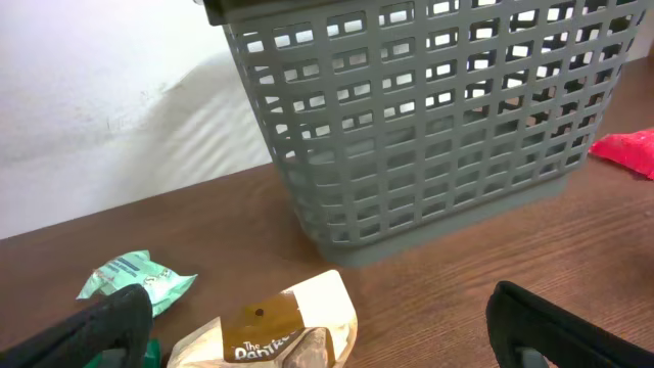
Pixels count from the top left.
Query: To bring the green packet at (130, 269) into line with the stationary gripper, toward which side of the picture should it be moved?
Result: Right.
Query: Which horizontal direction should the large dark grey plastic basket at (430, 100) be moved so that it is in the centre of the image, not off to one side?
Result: Left.
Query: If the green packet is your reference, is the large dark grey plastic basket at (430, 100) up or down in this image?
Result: Up.
